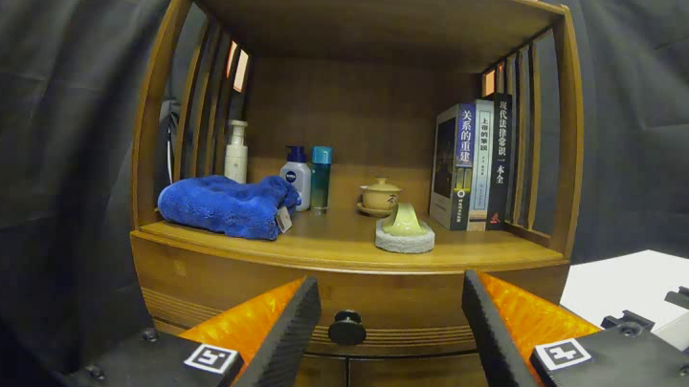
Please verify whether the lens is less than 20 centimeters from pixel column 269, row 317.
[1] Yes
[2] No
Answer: 1
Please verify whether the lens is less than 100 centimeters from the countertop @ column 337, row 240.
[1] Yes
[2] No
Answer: 1
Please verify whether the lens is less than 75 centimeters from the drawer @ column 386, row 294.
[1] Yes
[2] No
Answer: 1
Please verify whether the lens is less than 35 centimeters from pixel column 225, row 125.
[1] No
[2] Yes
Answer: 1
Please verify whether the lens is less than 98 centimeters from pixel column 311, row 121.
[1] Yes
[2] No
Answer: 1
